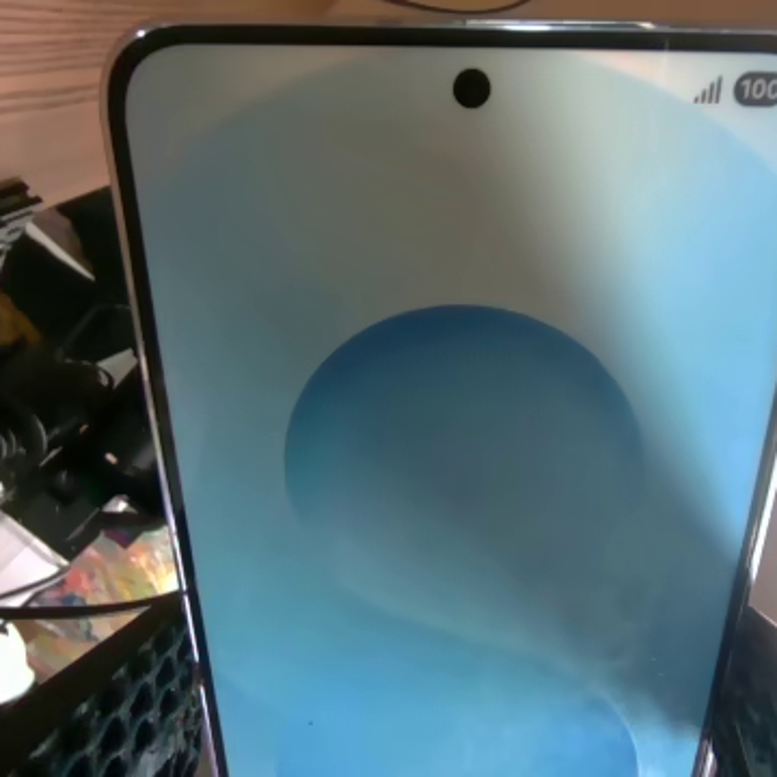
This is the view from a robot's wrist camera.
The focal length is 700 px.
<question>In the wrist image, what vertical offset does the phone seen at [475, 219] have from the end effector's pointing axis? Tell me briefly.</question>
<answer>Offset is 2.3 inches up.</answer>
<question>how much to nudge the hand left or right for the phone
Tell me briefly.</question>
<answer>Maybe 0.1 inches to the right.</answer>
